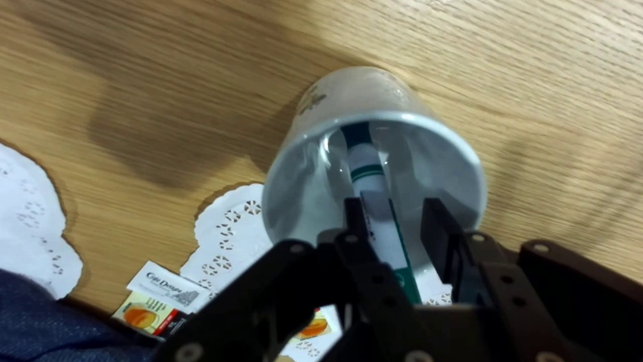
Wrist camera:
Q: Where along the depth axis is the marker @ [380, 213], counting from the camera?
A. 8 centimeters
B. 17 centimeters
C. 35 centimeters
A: B
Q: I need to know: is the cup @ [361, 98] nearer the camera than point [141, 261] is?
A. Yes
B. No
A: A
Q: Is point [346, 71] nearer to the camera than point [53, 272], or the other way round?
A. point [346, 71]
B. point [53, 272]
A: A
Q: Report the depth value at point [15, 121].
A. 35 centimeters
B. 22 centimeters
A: B
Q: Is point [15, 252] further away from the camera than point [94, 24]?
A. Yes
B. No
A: A
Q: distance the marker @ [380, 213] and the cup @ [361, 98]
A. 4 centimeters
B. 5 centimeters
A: B
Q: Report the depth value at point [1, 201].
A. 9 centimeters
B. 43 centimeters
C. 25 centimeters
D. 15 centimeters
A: C
